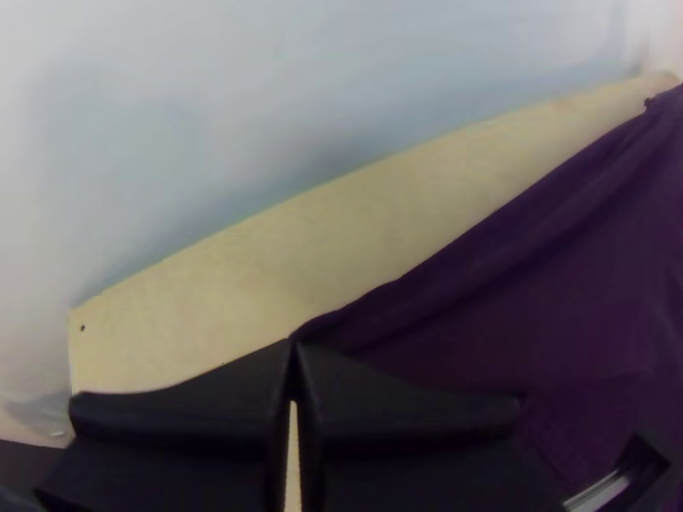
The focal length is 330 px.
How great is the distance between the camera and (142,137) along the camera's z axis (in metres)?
0.184

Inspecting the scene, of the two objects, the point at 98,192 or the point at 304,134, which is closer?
the point at 98,192

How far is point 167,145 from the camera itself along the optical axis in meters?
0.200

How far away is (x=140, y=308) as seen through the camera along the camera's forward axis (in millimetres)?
236

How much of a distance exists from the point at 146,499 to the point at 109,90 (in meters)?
0.214

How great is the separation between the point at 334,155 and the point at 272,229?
91mm

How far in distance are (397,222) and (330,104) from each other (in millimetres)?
107

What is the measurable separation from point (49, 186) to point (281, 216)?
188 mm

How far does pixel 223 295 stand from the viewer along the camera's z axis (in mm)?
231

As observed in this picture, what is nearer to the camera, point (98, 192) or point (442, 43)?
point (98, 192)

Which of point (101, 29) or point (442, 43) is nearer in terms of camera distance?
point (101, 29)

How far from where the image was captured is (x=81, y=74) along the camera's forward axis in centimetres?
12.5

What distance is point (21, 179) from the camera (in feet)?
0.470

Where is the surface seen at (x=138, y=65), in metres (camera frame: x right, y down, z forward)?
(-0.117, -0.118, 0.145)

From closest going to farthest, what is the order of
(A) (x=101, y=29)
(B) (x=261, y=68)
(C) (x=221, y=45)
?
(A) (x=101, y=29)
(C) (x=221, y=45)
(B) (x=261, y=68)

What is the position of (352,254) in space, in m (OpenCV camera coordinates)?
(0.008, -0.001, 0.233)

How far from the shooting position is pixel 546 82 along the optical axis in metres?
0.328

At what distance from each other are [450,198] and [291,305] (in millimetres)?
144

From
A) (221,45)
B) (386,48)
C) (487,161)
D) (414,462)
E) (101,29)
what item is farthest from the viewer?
(487,161)

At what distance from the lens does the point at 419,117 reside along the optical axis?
0.959ft

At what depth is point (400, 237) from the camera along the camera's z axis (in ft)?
0.766

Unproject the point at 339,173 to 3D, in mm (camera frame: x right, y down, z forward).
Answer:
(-1, -78, 305)

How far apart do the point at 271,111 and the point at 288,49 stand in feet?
0.164
